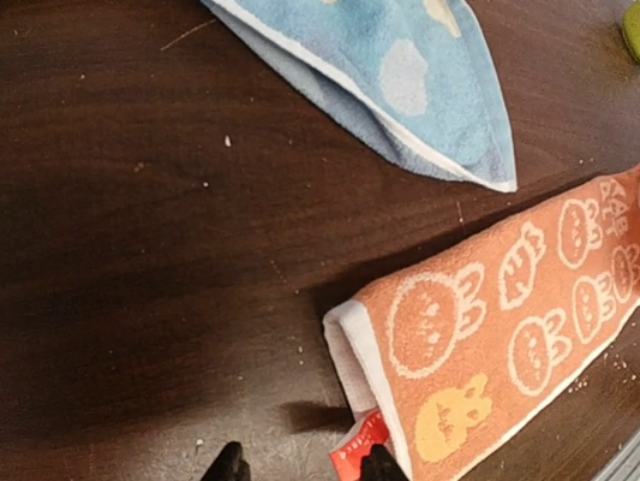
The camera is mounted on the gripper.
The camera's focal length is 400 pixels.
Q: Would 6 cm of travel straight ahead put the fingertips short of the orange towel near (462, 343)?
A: yes
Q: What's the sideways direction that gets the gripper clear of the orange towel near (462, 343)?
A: left
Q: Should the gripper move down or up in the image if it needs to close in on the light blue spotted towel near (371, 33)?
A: up
